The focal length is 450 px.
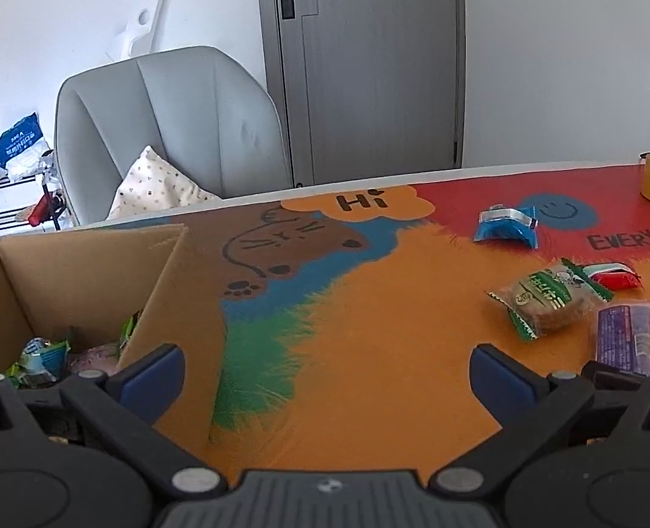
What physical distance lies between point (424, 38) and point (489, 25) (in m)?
0.320

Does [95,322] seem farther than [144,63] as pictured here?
No

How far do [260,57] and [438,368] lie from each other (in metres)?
1.712

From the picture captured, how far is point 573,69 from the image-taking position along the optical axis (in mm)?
1078

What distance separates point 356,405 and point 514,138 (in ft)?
5.026

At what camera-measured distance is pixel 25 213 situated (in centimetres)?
178.5

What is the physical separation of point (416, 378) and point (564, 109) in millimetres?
1244

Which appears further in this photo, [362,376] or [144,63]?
[144,63]

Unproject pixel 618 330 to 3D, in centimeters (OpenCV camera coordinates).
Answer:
(19.0, 4.5, 24.6)

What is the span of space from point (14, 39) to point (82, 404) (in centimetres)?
214.2

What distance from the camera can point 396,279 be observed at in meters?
0.366

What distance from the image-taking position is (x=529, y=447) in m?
0.068

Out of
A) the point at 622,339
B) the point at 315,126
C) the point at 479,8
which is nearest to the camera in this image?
the point at 622,339

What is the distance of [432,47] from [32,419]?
6.608ft

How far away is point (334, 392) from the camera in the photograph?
269 millimetres

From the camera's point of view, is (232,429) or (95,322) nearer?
(232,429)

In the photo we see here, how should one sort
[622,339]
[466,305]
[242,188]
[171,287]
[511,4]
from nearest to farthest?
1. [171,287]
2. [622,339]
3. [466,305]
4. [242,188]
5. [511,4]

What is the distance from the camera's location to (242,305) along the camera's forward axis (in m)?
0.350

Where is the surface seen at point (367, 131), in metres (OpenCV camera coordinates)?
(0.188, -0.582, 1.928)

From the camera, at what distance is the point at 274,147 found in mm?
907

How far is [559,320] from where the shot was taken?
27.7cm

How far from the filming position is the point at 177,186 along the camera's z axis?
2.731 ft

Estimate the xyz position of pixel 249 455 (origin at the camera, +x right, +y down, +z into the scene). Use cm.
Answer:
(-4.2, 10.6, 23.3)
